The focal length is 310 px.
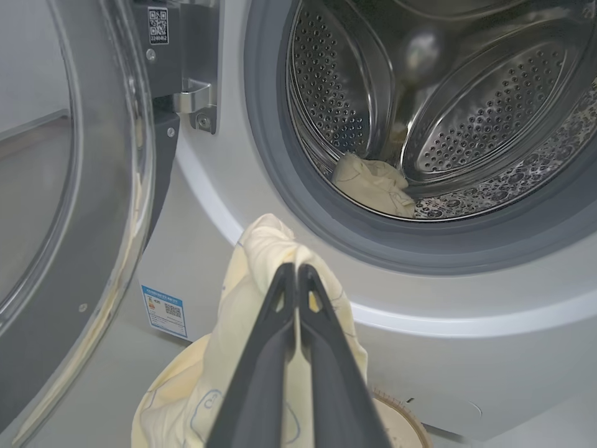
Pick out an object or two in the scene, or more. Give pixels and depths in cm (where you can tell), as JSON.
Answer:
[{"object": "blue label sticker", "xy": [163, 311]}, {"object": "door hinge", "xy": [192, 99], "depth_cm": 22.5}, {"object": "steel drum", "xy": [453, 124]}]

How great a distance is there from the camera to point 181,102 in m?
0.223

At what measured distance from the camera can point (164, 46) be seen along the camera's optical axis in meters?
0.197

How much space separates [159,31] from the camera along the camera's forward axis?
7.41 inches

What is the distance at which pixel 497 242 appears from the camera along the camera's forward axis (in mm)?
288

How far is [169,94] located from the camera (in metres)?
0.216

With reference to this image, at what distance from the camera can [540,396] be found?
0.357m

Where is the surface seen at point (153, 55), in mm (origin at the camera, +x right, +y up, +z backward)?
(-95, 111, -192)

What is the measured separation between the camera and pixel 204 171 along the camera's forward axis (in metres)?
0.290

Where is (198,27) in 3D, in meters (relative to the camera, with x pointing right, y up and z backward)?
(-0.071, 0.139, -0.206)

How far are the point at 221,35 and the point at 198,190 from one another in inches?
5.39

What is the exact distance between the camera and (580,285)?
0.908 feet
